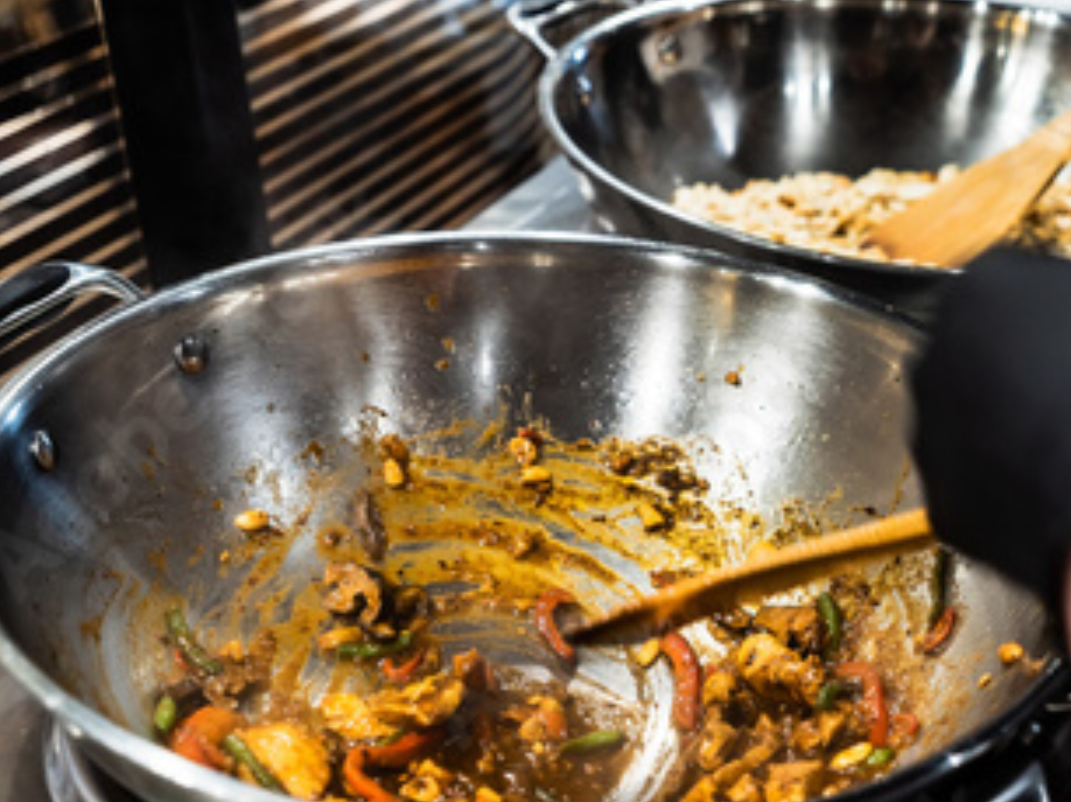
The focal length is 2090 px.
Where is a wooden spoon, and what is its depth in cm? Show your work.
Position in the image: (754, 579)
Edges: (568, 639), (929, 523)
Span in pixels = √((929 − 568)² + (639 − 523)²) = 379 px
True span ≈ 12.3 cm
Depth = focal length × true span / span in pixels = 2090 × 12.3 / 379 = 67.8 cm
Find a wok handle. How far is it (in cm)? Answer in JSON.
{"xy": [8, 316], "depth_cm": 67.9}
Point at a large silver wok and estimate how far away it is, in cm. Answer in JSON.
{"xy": [418, 362], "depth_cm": 77.9}
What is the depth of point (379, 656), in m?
0.760
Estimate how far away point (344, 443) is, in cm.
77.7
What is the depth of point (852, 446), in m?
0.759
